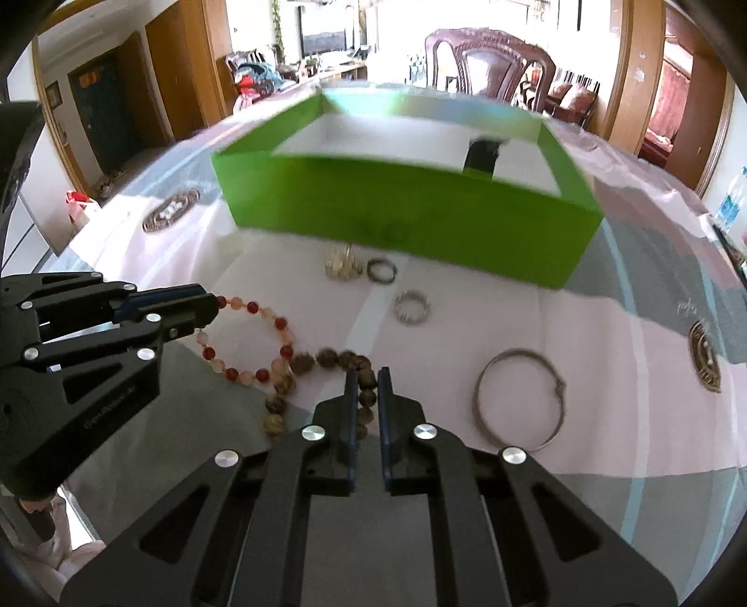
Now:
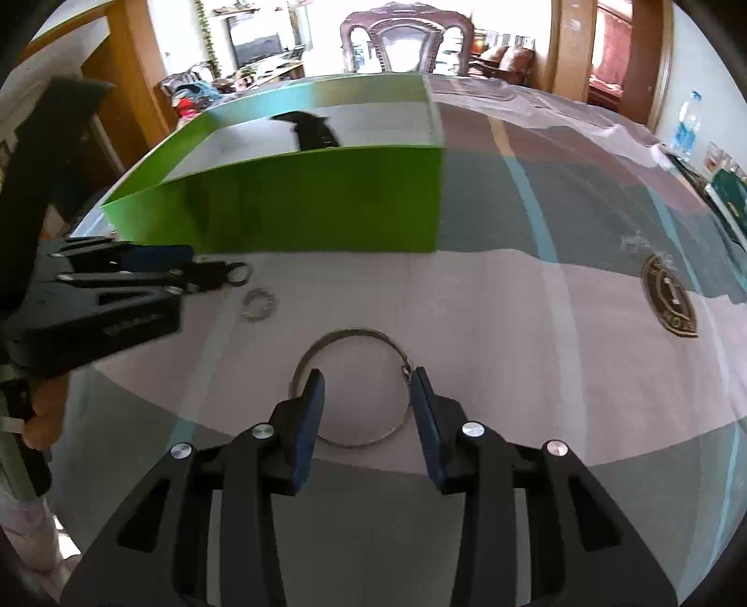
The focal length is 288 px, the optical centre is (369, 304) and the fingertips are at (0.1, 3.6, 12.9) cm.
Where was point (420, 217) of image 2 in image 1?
[565, 261]
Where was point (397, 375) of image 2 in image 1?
[550, 395]
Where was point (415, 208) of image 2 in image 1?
[564, 253]
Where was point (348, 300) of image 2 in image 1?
[502, 320]
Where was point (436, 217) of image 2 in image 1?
[575, 265]
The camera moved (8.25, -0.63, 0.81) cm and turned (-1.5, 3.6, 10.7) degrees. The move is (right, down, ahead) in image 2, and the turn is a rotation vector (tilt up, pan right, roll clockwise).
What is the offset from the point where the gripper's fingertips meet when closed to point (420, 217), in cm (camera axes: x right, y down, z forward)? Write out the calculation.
Match in image 1: (565, 261)
Lens distortion: too large to triangulate
Estimated depth ≈ 15.5 cm
Right of the camera ≈ 2.9 cm
Down from the camera ≈ -4.9 cm
Offset = (right, down, depth) - fingertips = (2.9, -4.9, 15.5) - (0.1, 3.6, 12.9) = (2.8, -8.5, 2.6) cm
Would closing now pinch that exact spot? no
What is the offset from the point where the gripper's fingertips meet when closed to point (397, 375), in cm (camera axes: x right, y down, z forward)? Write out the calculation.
Match in image 1: (550, 395)
Lens distortion: too large to triangulate
Estimated depth ≈ 13.7 cm
Right of the camera = (x - centre x) · depth / focal length = (397 - 369) · 13.7 / 288 = 1.3 cm
Down from the camera = (y - centre y) · depth / focal length = (375 - 304) · 13.7 / 288 = 3.4 cm
Offset = (right, down, depth) - fingertips = (1.3, 3.4, 13.7) - (0.1, 3.6, 12.9) = (1.2, -0.2, 0.8) cm
Would closing now pinch that exact spot? maybe
